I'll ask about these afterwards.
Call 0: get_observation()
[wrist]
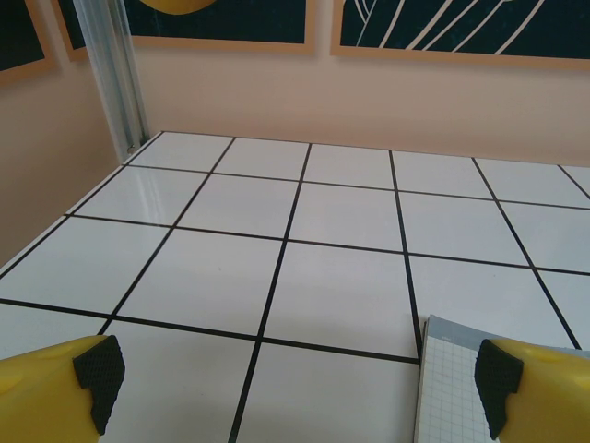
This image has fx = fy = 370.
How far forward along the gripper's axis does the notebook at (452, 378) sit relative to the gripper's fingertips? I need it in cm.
7.5
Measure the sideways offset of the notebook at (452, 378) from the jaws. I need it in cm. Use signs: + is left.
-8.7
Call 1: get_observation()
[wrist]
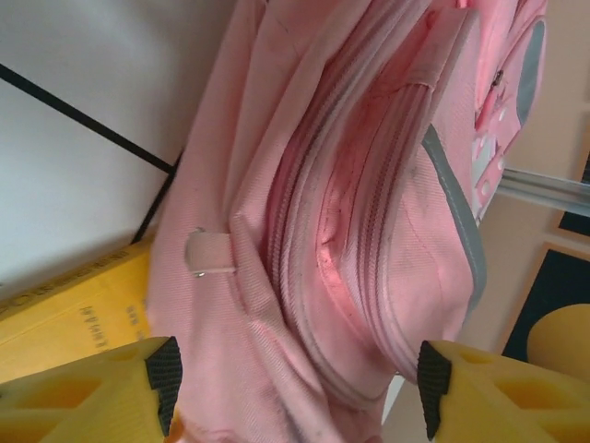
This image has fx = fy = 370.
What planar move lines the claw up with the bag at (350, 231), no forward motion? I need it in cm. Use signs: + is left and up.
[-1.8, +1.4]
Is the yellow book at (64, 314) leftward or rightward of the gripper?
left
